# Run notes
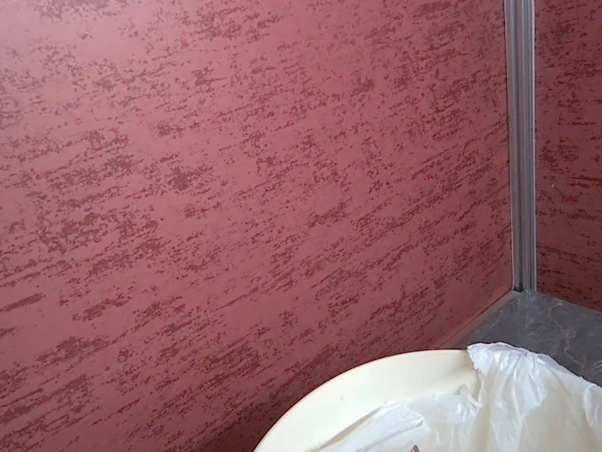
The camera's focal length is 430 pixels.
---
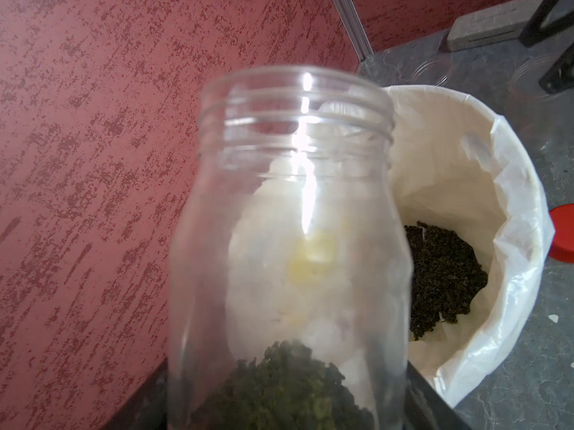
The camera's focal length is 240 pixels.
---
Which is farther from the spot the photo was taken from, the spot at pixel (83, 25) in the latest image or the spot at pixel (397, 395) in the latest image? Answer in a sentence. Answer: The spot at pixel (83, 25) in the latest image is the farther one.
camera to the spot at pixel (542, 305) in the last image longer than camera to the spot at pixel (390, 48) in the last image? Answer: No.
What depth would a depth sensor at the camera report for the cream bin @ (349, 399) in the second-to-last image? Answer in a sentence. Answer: It's 13.2 in away.
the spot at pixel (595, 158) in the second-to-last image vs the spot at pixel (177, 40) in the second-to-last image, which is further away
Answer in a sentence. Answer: The spot at pixel (595, 158) in the second-to-last image sits farther back.
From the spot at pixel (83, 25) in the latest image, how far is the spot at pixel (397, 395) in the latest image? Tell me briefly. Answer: Somewhere around 20.0 in.
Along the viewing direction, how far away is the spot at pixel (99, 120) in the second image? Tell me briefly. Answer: Somewhere near 14.1 in.
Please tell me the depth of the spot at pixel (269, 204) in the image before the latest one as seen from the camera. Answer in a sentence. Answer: It's roughly 21.4 in from the lens.
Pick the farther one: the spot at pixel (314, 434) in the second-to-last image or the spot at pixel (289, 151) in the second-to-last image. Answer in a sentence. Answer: I'd go with the spot at pixel (289, 151) in the second-to-last image.
